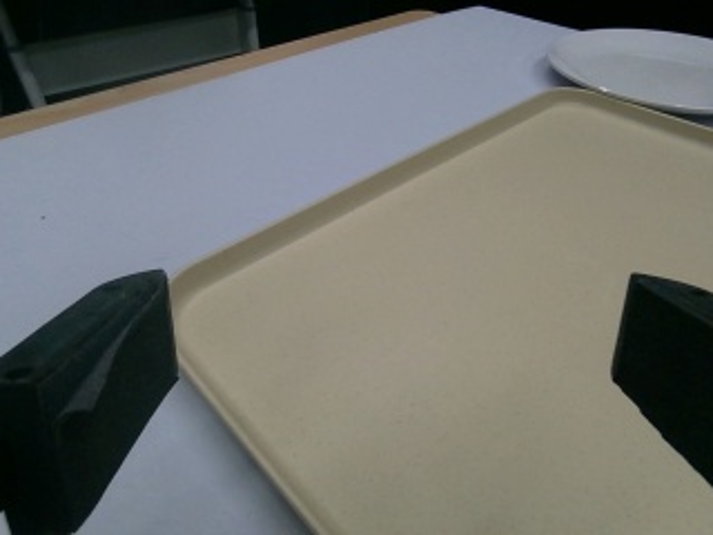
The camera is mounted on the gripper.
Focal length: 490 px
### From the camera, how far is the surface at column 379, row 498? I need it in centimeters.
That's 16.4 cm.

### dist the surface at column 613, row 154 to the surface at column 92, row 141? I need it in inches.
Roughly 15.0 in.

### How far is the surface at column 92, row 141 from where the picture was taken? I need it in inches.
I'd estimate 14.0 in.

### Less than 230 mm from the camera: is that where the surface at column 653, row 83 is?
no

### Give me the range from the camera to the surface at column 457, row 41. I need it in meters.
Maybe 0.548 m.

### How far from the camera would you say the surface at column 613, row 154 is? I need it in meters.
Around 0.344 m.

